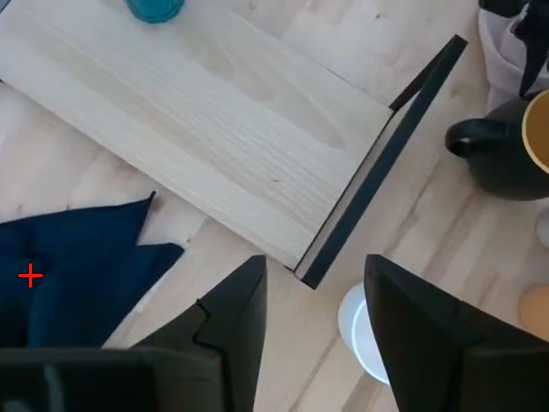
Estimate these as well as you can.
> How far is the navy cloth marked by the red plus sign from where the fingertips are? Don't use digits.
fifteen inches
